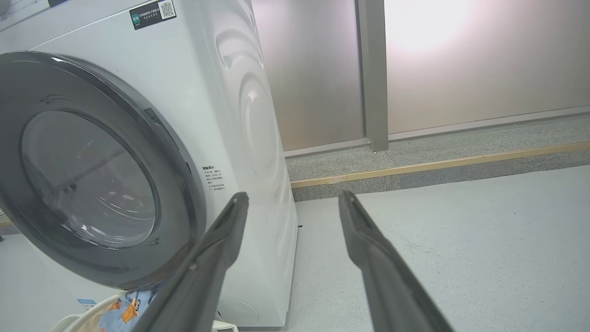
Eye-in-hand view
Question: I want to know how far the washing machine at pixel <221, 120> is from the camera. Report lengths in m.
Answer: About 0.387 metres

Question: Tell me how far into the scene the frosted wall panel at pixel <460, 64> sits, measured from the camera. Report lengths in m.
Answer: About 1.144 metres

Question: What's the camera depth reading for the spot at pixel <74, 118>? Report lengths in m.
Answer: About 0.396 metres

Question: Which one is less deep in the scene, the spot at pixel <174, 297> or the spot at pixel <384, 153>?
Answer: The spot at pixel <174, 297>

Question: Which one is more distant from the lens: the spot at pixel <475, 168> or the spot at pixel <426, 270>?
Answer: The spot at pixel <475, 168>

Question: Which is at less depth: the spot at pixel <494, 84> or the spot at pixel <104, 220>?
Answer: The spot at pixel <104, 220>

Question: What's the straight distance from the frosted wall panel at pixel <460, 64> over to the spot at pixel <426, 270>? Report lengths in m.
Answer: About 1.072 metres

